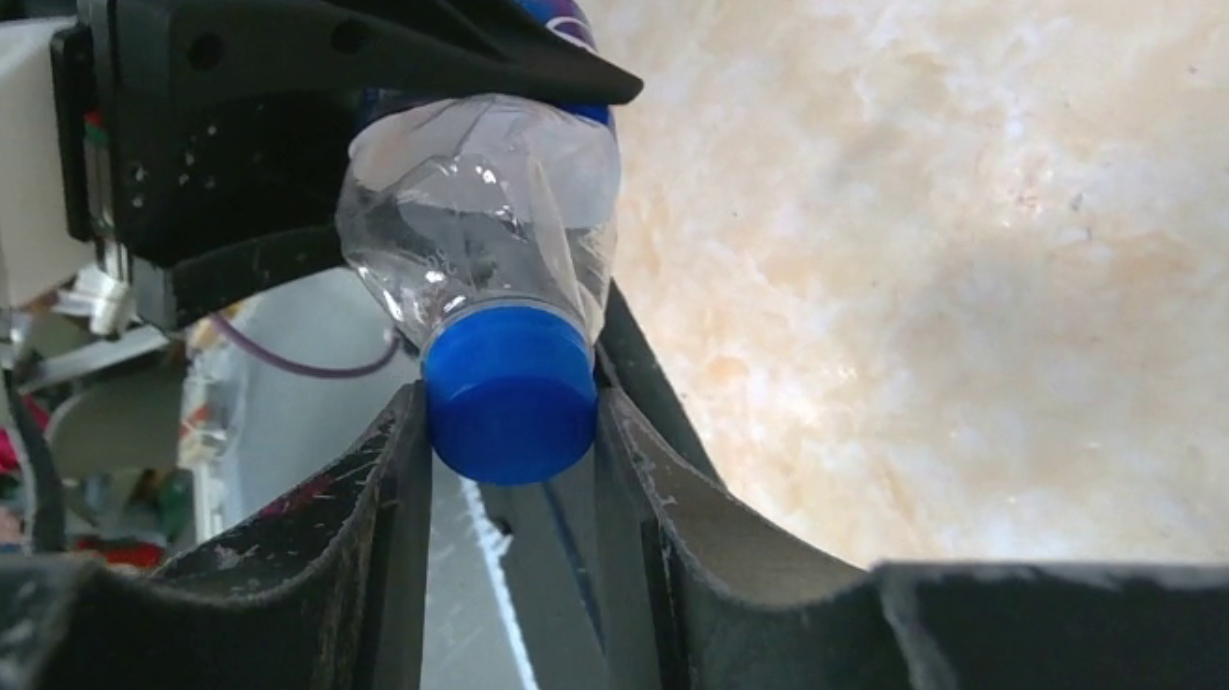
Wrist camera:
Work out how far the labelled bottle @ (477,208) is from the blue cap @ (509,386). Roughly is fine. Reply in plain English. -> Straight-line distance, the labelled bottle @ (477,208) to the blue cap @ (509,386): 5 cm.
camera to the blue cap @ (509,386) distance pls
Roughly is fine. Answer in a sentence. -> The image puts the blue cap @ (509,386) at a depth of 13 cm.
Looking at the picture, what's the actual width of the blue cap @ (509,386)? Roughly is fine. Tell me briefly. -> Width-wise, the blue cap @ (509,386) comes in at 3 cm.
